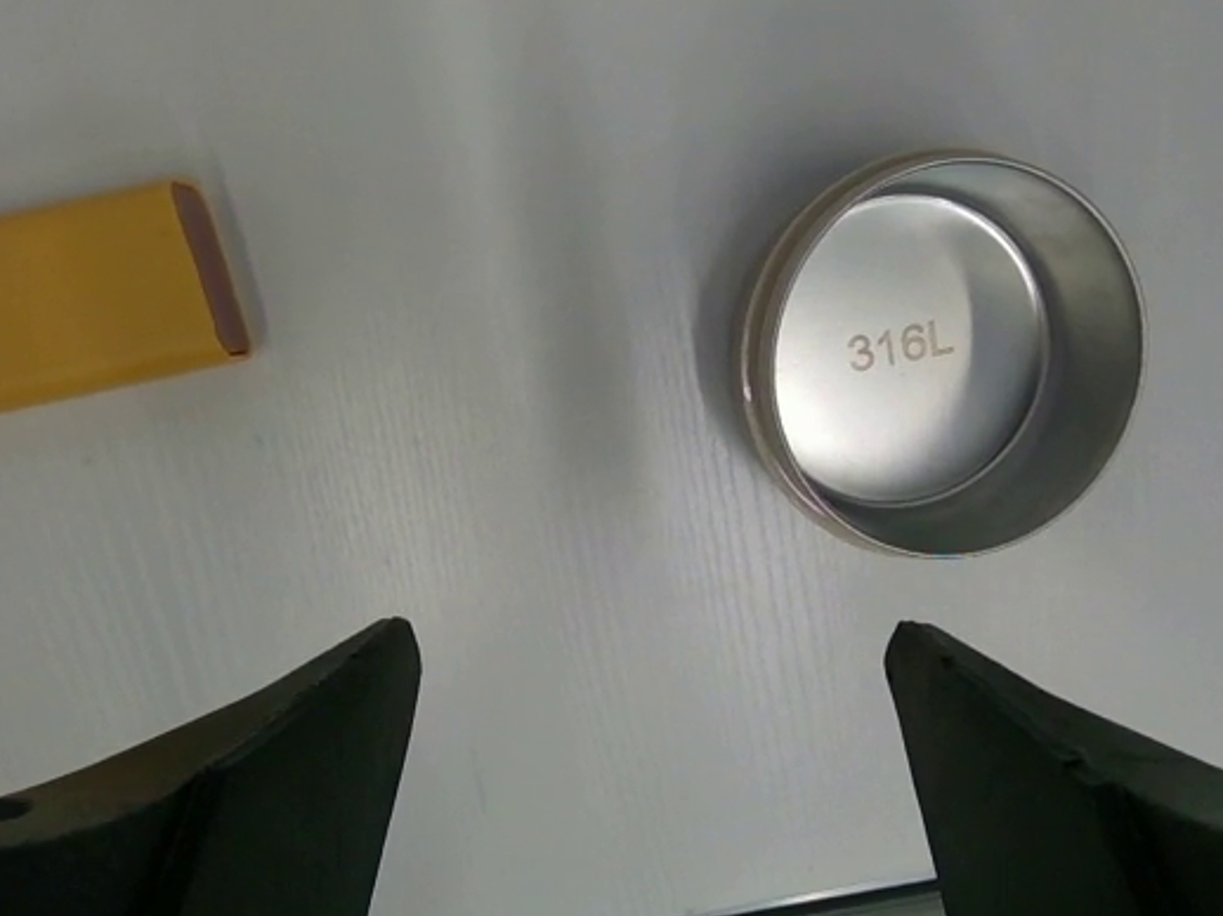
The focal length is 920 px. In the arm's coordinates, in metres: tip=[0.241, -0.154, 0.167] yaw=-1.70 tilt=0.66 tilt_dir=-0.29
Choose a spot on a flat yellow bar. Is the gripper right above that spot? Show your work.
Flat yellow bar: at (55, 305)
Where the gripper would land: (608, 484)
Error right in the picture ≈ -0.151 m
Error up in the picture ≈ 0.056 m
Picture right, in the arm's axes = (cos(yaw), sin(yaw)) = (cos(-1.70), sin(-1.70)) = (-0.129, -0.992)
Picture up, in the arm's axes = (-sin(yaw), cos(yaw)) = (0.992, -0.129)
Move = error right × picture right + error up × picture up = -0.151 × (-0.129, -0.992) + 0.056 × (0.992, -0.129) = (0.075, 0.143) m
Target = tip + move = (0.241, -0.154) + (0.075, 0.143) = (0.316, -0.011) m
Distance to move = √(0.075² + 0.143²) = 0.161 m
Lined up (within 0.02 m)? 0.161 ≥ 0.02, so no
